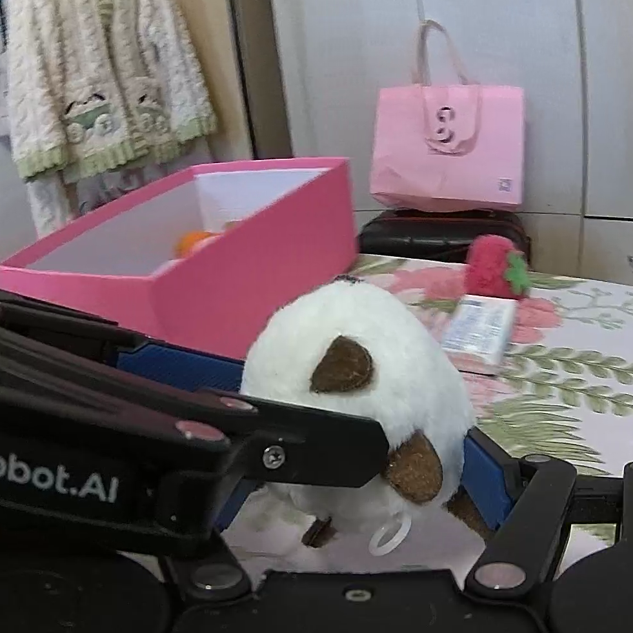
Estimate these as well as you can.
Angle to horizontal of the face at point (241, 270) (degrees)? 90 deg
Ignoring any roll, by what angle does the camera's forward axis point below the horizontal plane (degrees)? 29 deg
